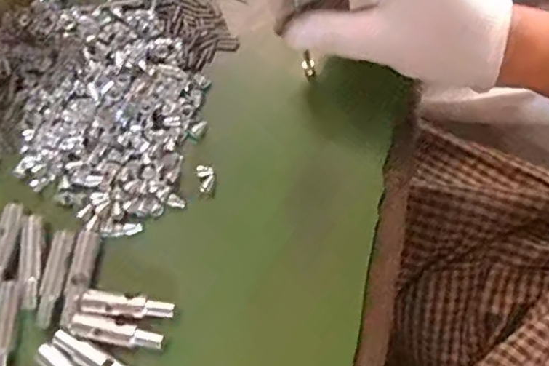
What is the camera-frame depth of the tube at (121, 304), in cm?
29.8
